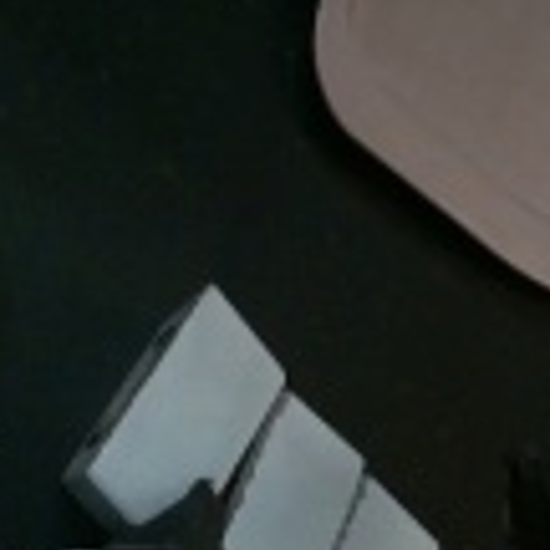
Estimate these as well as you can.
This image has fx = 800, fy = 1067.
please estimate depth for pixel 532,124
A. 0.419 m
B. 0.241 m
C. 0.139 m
B. 0.241 m
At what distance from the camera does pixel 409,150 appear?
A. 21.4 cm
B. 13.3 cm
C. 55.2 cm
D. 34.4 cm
A. 21.4 cm
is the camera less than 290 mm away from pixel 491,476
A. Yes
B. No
A. Yes
